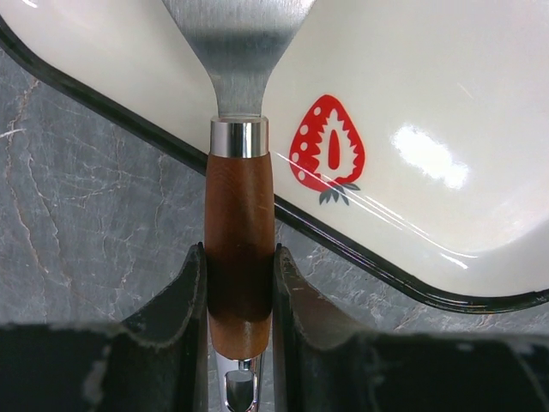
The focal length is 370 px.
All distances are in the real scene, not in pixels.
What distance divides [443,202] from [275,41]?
0.094 metres

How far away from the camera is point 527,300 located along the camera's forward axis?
0.511 feet

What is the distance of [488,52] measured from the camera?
0.125m

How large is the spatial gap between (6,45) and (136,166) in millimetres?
70

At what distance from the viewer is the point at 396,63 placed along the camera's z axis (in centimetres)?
13.1

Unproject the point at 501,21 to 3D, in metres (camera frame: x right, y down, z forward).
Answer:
(0.071, -0.058, 0.120)

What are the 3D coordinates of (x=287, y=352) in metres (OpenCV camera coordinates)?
(0.003, 0.035, 0.088)

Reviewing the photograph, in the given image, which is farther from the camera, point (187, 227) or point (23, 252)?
point (23, 252)

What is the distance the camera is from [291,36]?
108 mm

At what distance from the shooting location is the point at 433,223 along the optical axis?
160mm

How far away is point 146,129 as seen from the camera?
0.148 metres

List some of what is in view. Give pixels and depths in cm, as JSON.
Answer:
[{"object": "spatula", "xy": [239, 184], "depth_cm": 11.8}]

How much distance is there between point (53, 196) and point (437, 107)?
194 mm

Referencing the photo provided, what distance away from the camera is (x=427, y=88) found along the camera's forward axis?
0.439 feet

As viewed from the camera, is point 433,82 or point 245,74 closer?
point 245,74

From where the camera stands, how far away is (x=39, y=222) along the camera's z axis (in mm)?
213

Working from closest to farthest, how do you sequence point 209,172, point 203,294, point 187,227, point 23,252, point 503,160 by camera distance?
point 203,294, point 209,172, point 503,160, point 187,227, point 23,252
